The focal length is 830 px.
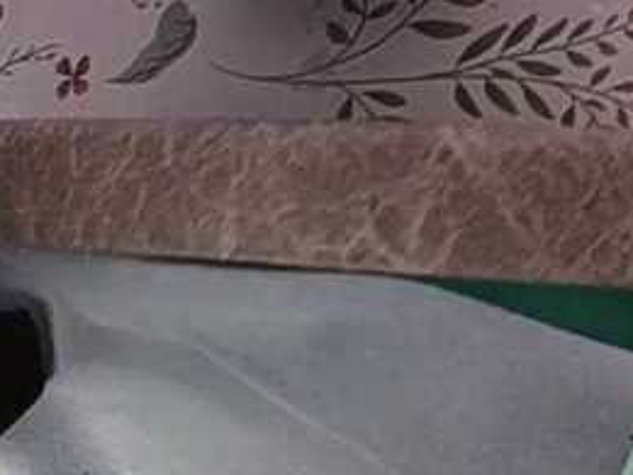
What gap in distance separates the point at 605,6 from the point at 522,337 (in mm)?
98

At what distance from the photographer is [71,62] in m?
0.213

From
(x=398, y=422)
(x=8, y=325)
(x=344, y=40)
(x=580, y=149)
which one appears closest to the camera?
(x=580, y=149)

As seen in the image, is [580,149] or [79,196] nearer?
[580,149]

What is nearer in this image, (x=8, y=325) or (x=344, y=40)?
(x=8, y=325)

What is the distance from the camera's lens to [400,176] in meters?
0.092

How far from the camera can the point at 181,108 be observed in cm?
20.0

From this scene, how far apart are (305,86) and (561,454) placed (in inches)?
4.55

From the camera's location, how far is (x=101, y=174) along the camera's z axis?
0.349ft

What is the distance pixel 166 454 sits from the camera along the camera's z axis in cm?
13.9

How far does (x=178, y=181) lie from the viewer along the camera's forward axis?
102 mm

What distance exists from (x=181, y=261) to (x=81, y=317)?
28 mm

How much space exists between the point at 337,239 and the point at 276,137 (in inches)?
0.55

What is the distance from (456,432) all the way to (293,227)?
0.110 feet

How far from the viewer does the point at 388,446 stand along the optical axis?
0.109 m

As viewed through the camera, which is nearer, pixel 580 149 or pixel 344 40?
pixel 580 149

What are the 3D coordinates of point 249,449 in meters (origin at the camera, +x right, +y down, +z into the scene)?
(-0.011, 0.033, 0.126)

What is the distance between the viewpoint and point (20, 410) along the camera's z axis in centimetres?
14.1

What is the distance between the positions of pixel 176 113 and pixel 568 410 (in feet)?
0.440

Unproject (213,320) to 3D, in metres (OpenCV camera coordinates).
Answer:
(-0.015, 0.012, 0.120)

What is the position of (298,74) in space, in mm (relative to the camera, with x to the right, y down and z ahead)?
(-5, -37, 189)

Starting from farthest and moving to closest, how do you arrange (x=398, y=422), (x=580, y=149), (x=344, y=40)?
(x=344, y=40) > (x=398, y=422) > (x=580, y=149)

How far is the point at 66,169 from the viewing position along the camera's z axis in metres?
0.108
